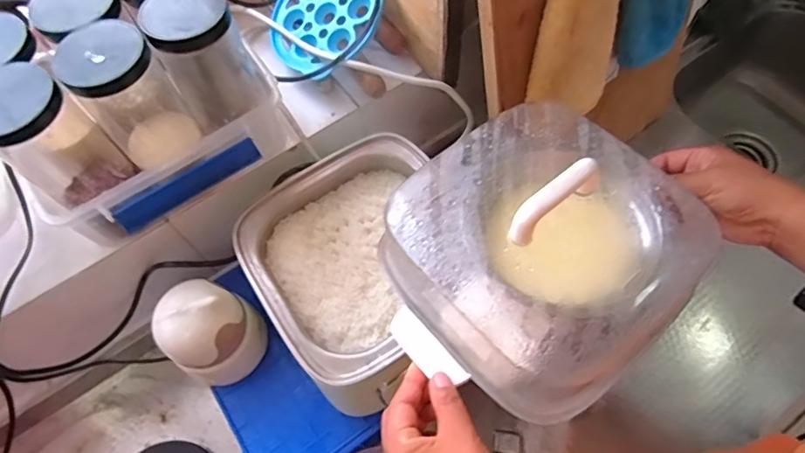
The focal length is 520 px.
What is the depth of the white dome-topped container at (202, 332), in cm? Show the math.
Endpoints: (164, 293), (254, 370)
Physical size ≈ 12.3 cm
Size in pixels = sqrt((254 - 164)^2 + (370 - 293)^2) = 118 px
Depth = focal length * physical size / size in pixels = 520 * 12.3 / 118 = 54.2 cm
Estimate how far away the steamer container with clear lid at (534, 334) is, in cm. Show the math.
Endpoints: (437, 155), (645, 348)
Physical size ≈ 22.2 cm
Size in pixels = sqrt((645 - 437)^2 + (348 - 155)^2) = 284 px
Depth = focal length * physical size / size in pixels = 520 * 22.2 / 284 = 40.6 cm
